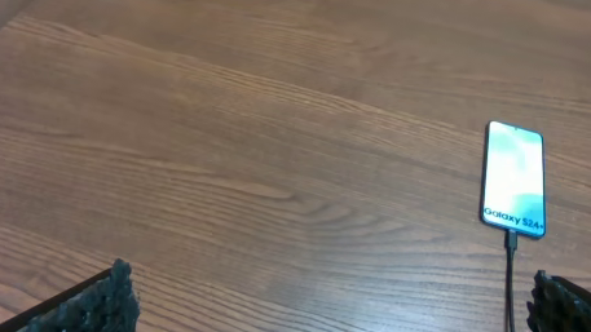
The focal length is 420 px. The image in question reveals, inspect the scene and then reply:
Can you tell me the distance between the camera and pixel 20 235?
45.4cm

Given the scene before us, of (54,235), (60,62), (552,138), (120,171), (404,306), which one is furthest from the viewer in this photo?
(60,62)

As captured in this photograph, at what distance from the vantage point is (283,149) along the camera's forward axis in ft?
1.705

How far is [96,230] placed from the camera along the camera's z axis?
1.506 ft

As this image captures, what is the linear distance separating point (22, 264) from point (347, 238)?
32.2cm

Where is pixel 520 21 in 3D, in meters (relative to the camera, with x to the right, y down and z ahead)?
(0.390, -0.251, 0.679)

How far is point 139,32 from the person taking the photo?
0.619 meters

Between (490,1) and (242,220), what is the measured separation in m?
0.585

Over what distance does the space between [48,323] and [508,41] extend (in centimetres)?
73.1

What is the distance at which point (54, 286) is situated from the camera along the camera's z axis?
0.428m

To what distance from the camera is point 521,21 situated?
0.679 meters

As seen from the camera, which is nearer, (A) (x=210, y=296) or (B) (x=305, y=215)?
(A) (x=210, y=296)

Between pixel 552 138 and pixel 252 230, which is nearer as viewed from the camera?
pixel 252 230

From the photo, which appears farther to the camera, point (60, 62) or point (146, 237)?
point (60, 62)

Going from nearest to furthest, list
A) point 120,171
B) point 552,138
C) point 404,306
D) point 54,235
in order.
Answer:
point 404,306 → point 54,235 → point 120,171 → point 552,138

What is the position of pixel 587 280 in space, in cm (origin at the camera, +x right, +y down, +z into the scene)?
(32.5, 12.9, 44.1)

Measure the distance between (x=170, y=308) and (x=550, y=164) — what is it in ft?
1.588

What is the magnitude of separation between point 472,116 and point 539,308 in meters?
0.517

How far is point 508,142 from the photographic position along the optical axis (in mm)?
528

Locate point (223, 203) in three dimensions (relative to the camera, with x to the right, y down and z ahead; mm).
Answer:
(-79, 41, 479)

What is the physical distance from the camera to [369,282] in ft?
1.432

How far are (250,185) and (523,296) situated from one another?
32.2cm

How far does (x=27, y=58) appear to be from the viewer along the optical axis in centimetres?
58.4
